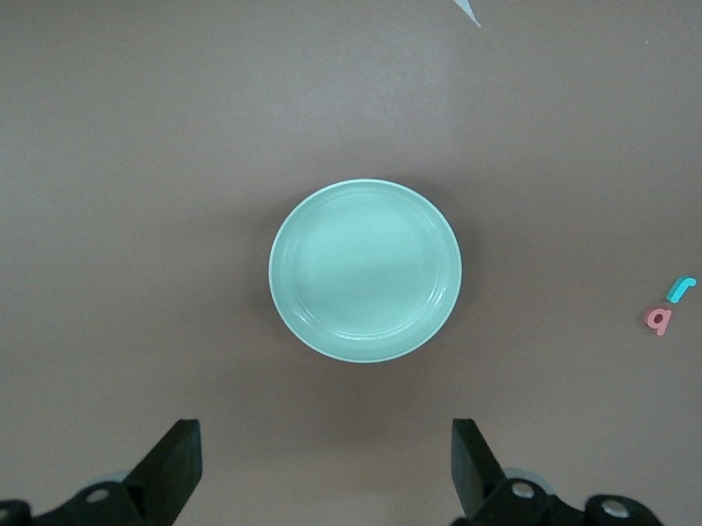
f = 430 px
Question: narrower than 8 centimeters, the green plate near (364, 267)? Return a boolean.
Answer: False

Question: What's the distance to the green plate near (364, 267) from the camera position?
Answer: 17.9 inches.

